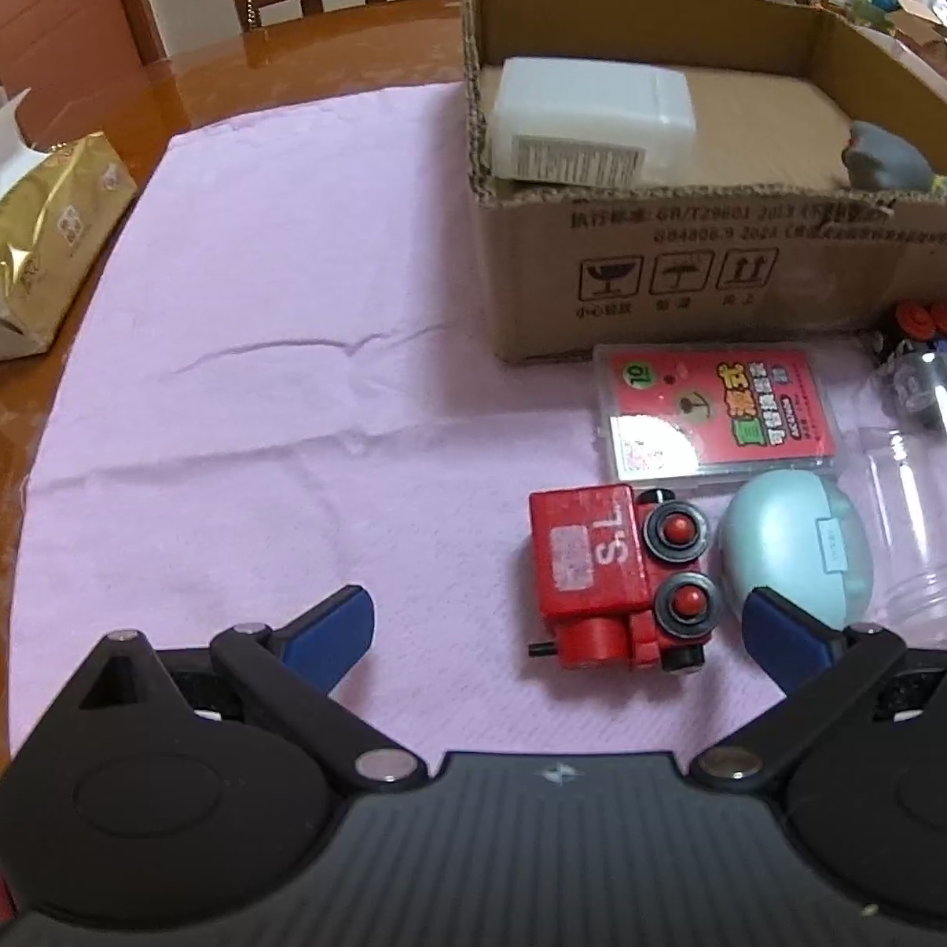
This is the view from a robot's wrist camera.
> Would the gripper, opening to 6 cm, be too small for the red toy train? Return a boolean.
false
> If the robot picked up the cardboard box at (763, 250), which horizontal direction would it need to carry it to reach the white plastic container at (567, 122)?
left
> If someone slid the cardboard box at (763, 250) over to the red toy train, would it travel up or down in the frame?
down
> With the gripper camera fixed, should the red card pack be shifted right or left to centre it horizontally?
left
